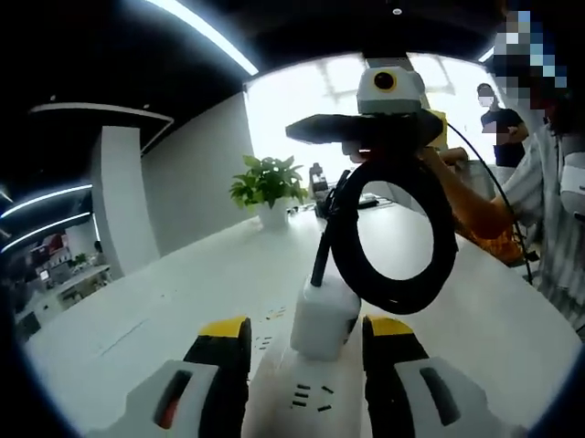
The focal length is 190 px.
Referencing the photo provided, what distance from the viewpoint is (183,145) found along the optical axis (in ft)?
7.889

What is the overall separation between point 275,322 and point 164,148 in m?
3.629

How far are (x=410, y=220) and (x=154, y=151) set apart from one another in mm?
3916

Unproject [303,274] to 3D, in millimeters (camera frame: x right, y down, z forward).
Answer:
(3, 75, 331)

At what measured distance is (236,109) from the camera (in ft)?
7.045

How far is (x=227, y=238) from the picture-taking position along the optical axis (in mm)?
914

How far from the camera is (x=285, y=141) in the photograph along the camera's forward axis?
217.7cm

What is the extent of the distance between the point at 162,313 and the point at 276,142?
7.543 feet

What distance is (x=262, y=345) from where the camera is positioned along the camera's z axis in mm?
136

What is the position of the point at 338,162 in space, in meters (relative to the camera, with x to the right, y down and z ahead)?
(0.422, -0.789, 2.132)

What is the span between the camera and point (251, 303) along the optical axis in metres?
0.265

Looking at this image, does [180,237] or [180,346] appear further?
[180,237]

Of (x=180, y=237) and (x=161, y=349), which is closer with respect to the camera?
(x=161, y=349)

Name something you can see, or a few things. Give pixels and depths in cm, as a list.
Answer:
- white charger (322,315): 10.0 cm
- long white desk (164,301): 30.4 cm
- white power strip (303,397): 8.2 cm
- potted plant (270,186): 82.8 cm

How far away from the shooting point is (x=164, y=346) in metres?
0.170

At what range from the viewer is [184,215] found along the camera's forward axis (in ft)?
8.770

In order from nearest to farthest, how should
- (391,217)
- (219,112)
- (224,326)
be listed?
(224,326) → (391,217) → (219,112)

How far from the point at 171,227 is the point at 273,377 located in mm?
3497
